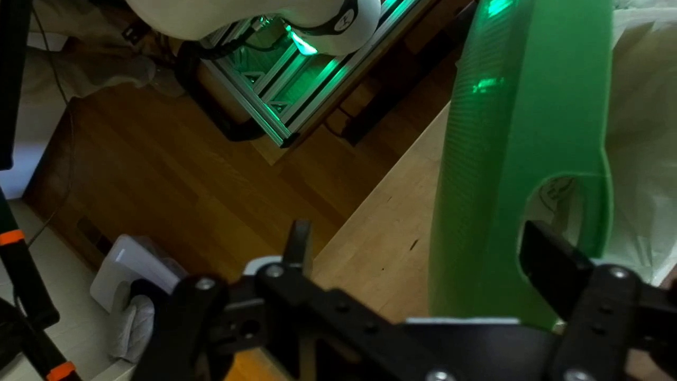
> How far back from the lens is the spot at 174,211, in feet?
6.2 ft.
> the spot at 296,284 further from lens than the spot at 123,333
No.
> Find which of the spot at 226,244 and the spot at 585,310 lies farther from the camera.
The spot at 226,244.
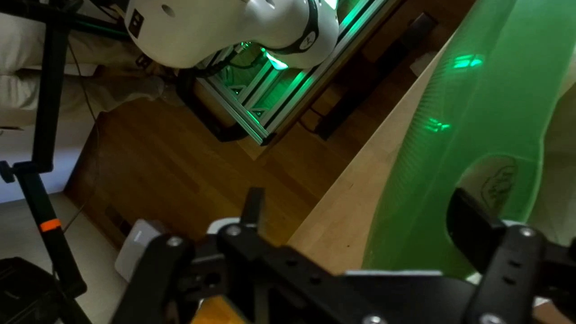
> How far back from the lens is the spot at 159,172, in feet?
6.5 ft.
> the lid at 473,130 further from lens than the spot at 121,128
No.
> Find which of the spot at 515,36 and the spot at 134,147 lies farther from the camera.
The spot at 134,147.
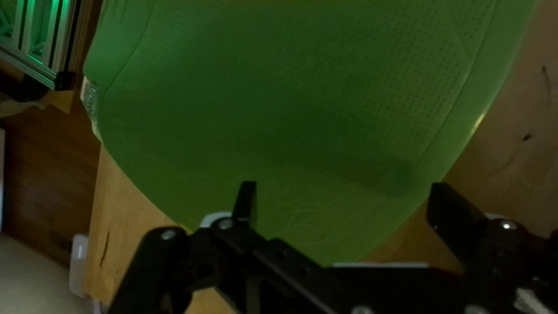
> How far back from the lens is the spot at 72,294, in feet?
6.2 ft.
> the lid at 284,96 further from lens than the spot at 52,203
No.
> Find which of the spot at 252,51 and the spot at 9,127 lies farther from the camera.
The spot at 9,127.
